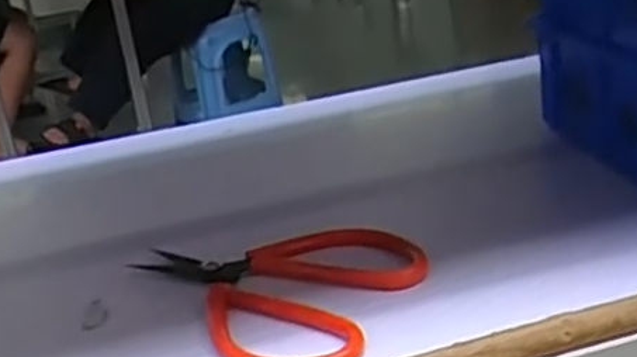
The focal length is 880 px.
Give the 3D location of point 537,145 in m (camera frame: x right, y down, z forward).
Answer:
(0.129, -0.020, 0.514)

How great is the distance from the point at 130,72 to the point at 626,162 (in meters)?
2.42

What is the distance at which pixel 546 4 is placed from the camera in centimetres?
47.5

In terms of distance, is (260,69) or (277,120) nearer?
(277,120)

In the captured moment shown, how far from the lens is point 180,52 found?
2.87 meters

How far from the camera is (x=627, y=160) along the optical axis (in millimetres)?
423

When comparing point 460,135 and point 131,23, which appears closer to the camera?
point 460,135

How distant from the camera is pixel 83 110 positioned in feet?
9.01

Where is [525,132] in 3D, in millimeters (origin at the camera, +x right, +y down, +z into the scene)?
(122, -27, 517)

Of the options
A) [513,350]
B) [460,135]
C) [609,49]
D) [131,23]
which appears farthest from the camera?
[131,23]

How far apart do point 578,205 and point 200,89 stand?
245.8 cm

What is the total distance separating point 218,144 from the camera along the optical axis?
22.53 inches

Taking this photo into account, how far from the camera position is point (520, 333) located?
0.33 m

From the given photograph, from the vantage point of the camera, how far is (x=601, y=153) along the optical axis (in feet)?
1.47

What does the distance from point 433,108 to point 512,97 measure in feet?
0.17

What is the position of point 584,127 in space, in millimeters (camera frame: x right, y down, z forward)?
(139, -27, 455)

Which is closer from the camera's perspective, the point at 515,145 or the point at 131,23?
the point at 515,145

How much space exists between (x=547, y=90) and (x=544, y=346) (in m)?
0.20

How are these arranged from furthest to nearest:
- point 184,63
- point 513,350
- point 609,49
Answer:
point 184,63
point 609,49
point 513,350

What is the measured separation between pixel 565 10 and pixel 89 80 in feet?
8.10

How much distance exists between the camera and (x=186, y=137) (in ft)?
1.88

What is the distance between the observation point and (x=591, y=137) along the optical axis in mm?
452

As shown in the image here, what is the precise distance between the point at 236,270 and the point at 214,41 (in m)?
2.52
